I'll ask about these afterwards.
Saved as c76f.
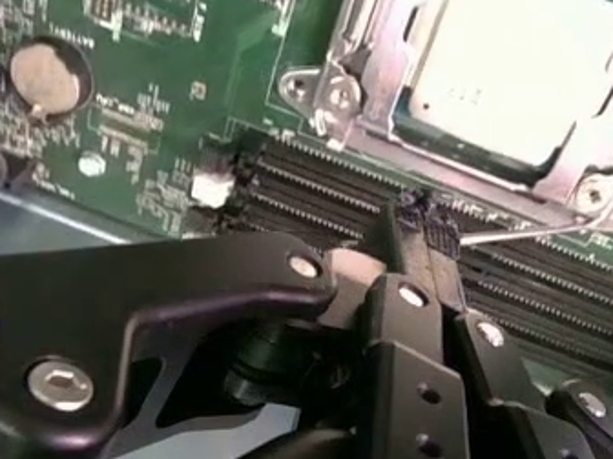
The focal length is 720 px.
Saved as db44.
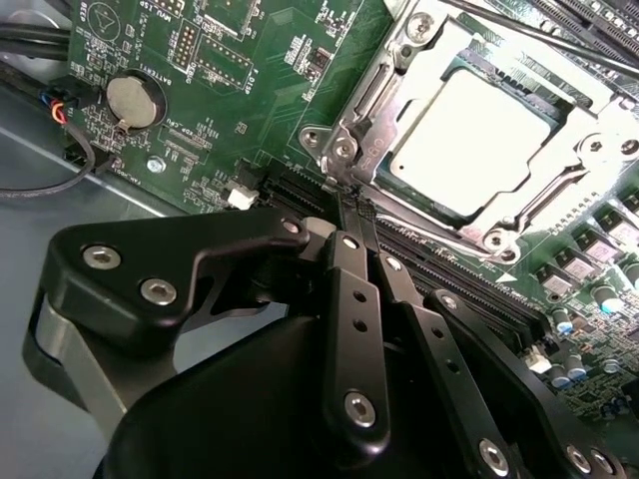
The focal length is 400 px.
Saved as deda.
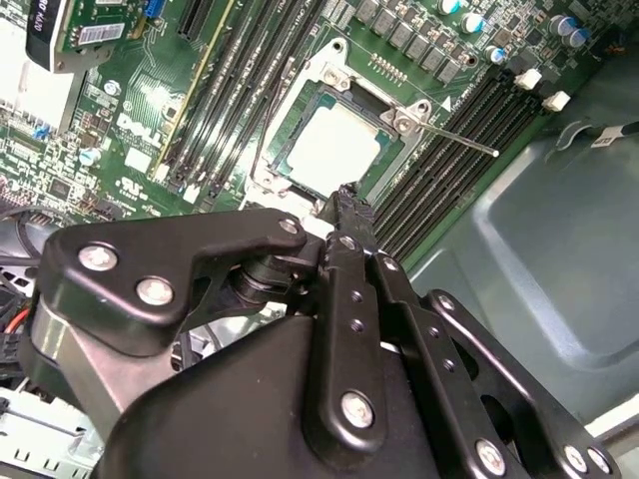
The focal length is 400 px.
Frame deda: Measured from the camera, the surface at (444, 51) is 20 centimeters away.
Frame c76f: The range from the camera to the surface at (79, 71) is 20 centimeters.
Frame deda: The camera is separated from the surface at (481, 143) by 22 centimeters.
